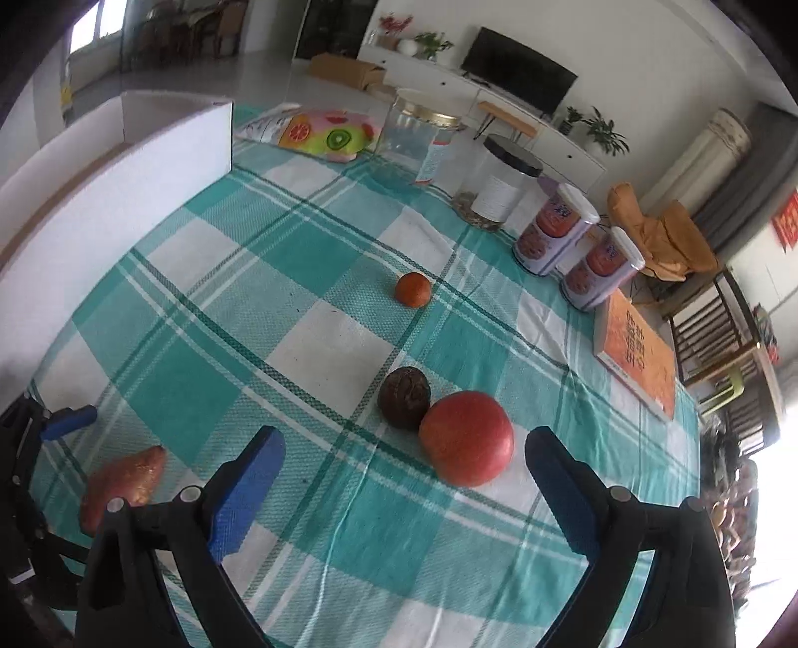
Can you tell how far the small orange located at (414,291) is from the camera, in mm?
269 millimetres
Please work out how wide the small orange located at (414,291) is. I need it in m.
0.032 metres
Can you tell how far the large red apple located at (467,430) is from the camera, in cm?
18.1 centimetres
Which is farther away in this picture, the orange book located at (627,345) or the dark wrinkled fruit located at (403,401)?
the orange book
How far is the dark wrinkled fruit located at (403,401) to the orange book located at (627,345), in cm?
34.7 centimetres
